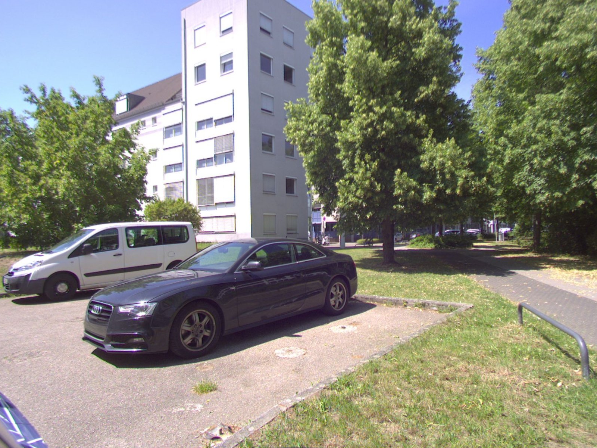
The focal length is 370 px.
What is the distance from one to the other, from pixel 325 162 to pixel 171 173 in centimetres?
2300

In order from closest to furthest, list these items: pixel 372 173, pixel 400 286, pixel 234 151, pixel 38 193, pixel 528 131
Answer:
pixel 400 286
pixel 372 173
pixel 528 131
pixel 38 193
pixel 234 151

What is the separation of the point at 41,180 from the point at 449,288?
52.0 ft

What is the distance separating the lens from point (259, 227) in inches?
1109

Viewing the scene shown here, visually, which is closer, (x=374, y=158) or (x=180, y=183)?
(x=374, y=158)

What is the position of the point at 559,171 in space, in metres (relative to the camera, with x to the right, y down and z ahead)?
(8.27, -1.60, 11.77)

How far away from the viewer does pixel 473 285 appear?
926 centimetres

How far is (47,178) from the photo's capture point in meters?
16.5

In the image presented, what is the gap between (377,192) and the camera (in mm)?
12461

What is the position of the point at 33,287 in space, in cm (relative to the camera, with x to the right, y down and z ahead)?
(-612, 142, 863)

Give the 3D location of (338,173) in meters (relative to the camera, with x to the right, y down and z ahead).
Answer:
(1.59, -1.95, 14.85)

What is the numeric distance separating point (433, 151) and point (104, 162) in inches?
524

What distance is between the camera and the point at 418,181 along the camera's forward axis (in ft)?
39.6

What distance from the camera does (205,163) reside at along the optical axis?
1192 inches

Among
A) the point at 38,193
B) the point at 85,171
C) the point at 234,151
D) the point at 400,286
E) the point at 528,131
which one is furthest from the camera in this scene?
the point at 234,151

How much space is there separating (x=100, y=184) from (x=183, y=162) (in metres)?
15.3

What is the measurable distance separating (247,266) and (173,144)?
30469 millimetres

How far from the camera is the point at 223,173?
29.0 m

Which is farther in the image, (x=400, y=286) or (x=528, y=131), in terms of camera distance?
(x=528, y=131)

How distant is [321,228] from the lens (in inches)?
2206

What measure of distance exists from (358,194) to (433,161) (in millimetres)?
2535

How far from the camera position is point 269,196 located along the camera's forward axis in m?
29.1

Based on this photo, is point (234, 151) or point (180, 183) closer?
point (234, 151)
